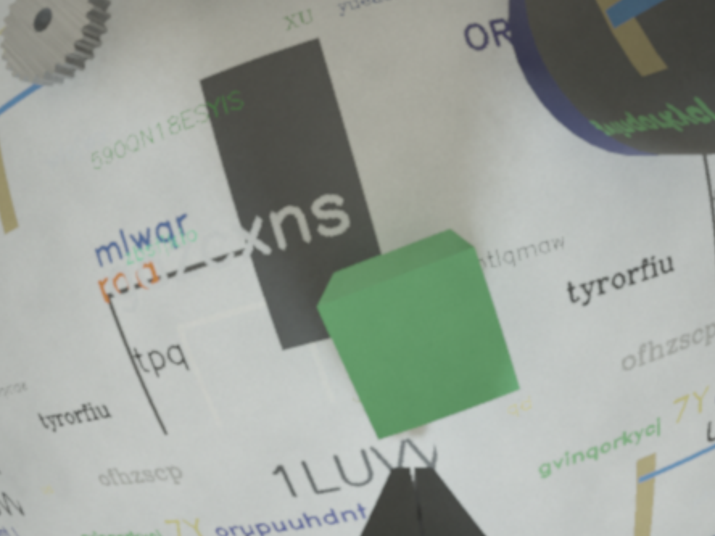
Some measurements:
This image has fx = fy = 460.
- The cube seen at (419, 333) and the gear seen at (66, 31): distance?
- I get 0.116 m.
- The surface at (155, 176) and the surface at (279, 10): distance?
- I get 0.052 m.
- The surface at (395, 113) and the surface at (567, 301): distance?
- I get 0.064 m.
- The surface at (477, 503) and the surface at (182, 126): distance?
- I get 0.135 m.
